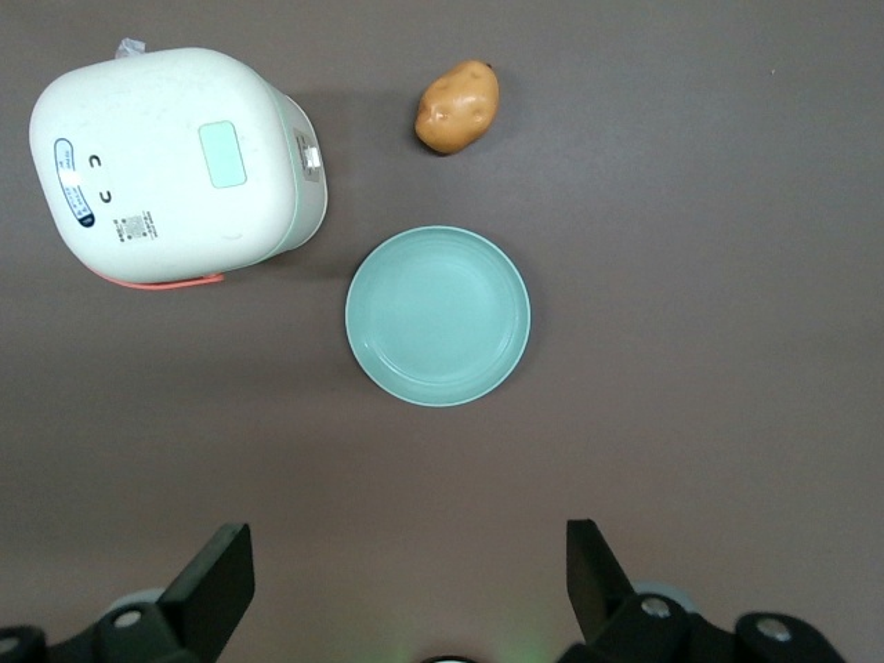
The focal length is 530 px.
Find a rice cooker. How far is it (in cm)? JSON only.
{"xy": [173, 165], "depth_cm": 38.2}
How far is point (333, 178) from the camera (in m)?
0.56
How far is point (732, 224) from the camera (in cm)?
56.7
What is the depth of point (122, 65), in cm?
37.7
